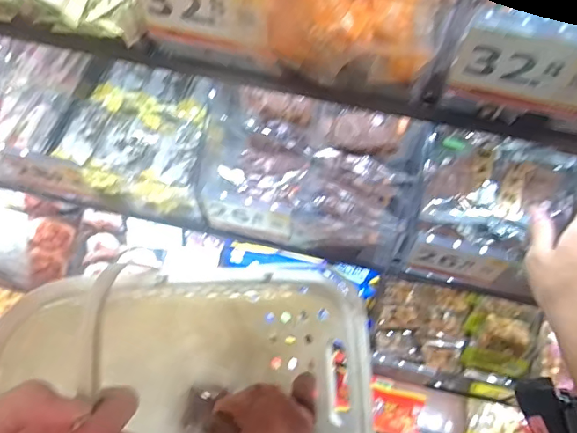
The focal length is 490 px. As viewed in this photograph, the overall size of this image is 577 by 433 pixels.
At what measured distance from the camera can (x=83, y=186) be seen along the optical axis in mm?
551

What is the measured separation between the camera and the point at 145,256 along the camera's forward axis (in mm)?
699

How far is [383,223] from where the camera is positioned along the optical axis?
50.7cm

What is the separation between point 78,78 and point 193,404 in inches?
17.54

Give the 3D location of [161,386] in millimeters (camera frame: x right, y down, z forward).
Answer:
(-148, 199, 582)

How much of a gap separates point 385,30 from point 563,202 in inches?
12.19

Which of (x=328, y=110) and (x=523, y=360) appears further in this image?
(x=523, y=360)

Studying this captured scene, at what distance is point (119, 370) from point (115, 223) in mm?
227

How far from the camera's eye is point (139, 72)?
2.193 feet

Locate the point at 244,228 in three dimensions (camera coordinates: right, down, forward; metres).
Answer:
(-0.046, 0.013, 0.527)

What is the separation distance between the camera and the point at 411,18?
32.4 centimetres

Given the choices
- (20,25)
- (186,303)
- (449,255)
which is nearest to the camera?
(20,25)

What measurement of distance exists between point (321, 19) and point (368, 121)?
0.606ft

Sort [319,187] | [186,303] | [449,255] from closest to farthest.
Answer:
[449,255] < [319,187] < [186,303]

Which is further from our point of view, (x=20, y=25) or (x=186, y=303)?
(x=186, y=303)

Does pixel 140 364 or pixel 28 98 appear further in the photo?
pixel 28 98

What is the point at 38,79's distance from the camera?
2.128 feet

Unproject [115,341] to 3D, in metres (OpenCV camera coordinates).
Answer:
(-0.190, 0.137, 0.553)

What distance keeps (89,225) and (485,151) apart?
1.758 feet

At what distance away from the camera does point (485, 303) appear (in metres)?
0.687

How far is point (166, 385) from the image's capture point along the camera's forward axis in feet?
1.922

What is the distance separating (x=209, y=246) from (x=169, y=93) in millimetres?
217

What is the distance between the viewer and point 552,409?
365 millimetres
